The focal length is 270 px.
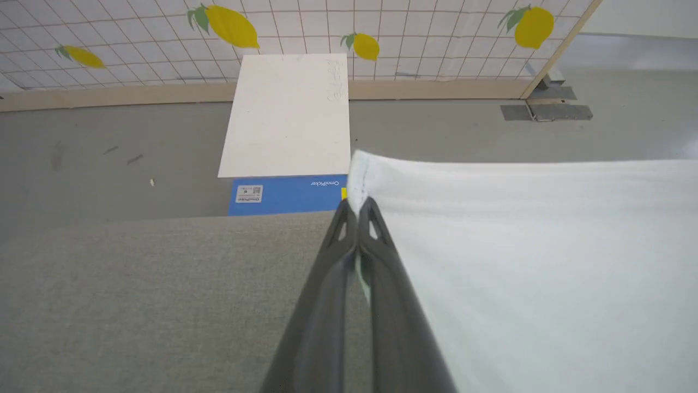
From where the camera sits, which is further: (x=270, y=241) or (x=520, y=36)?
(x=520, y=36)

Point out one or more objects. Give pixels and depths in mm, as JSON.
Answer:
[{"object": "blue box", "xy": [289, 120], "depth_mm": 505}]

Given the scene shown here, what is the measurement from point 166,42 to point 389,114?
51.8cm

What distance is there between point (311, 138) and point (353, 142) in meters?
0.19

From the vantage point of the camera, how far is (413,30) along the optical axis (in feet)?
1.76

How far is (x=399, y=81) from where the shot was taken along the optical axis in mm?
653

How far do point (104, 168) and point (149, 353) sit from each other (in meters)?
0.69

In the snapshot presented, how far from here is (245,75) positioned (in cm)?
55.6

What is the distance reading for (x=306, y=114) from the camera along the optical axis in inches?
20.11

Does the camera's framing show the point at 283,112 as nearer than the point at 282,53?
Yes

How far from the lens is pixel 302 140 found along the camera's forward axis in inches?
19.19

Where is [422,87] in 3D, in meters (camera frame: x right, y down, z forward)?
(0.192, -0.249, 0.671)

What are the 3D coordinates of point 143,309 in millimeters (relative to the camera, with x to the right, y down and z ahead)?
(-130, 79, 168)

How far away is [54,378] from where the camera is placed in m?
0.15

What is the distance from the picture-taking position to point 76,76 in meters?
0.60

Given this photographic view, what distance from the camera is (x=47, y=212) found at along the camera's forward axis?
595 mm

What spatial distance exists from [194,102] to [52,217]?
0.42 metres

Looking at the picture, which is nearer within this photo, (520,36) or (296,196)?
(296,196)
